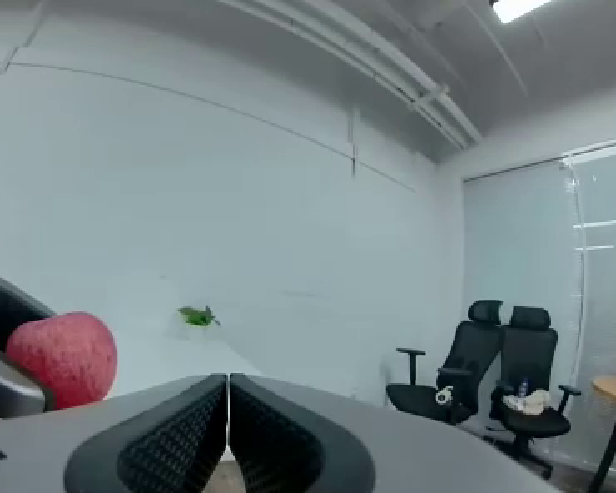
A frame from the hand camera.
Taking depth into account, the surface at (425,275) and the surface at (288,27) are 245 centimetres apart.
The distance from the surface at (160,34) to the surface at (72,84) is 66 centimetres.
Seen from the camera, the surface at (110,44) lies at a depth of 94 centimetres.
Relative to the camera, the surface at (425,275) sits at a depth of 260 centimetres.
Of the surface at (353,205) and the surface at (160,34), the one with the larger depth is the surface at (353,205).
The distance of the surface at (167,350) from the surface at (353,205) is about 162 centimetres.
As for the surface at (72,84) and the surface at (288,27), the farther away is the surface at (288,27).
